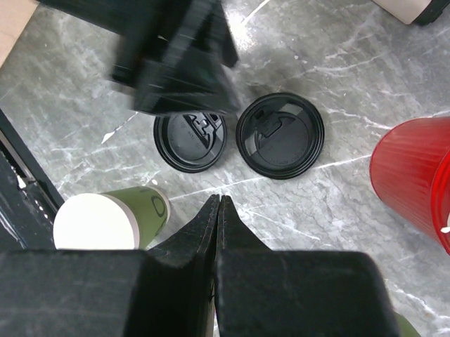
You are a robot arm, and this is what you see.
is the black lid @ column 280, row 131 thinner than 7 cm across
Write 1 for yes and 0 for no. 0
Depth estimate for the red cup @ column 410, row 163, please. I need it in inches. The depth is 8.4 in.
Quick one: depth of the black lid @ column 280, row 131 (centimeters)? About 30.2 cm.
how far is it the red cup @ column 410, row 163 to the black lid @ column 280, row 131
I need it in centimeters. About 12.9 cm apart.
